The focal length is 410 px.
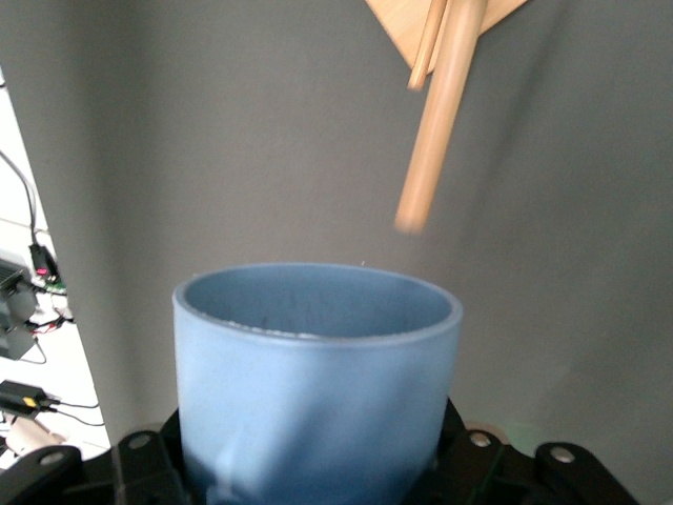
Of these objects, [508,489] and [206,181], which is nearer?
[508,489]

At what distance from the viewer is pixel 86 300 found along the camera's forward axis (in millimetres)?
739

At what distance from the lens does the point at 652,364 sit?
0.582m

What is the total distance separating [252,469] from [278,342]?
0.030 metres

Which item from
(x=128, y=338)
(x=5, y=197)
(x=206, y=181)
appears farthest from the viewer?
(x=128, y=338)

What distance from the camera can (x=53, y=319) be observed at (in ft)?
2.573

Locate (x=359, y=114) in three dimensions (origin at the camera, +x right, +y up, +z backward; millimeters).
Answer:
(22, 155, -451)

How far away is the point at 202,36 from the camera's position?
1.418 ft

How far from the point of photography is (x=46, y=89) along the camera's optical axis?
50.4 cm

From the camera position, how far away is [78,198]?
1.963ft

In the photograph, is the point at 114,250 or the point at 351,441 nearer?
the point at 351,441

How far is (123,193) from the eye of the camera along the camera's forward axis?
57.7 cm

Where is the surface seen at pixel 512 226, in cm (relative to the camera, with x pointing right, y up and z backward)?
(21.2, 3.3, -49.6)

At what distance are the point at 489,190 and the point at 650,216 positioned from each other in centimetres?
18.0

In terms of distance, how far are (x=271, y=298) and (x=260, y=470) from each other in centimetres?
6.7

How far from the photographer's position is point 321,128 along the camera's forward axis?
46.8cm

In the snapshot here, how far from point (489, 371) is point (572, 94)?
430mm

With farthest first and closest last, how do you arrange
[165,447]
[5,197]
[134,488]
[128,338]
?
1. [128,338]
2. [5,197]
3. [165,447]
4. [134,488]

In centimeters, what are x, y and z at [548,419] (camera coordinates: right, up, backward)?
(36.0, -28.4, -69.5)

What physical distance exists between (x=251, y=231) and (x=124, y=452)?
0.483m

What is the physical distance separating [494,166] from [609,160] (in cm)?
11.6

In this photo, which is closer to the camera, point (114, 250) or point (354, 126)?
point (354, 126)

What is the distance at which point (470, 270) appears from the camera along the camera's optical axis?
54.6 cm
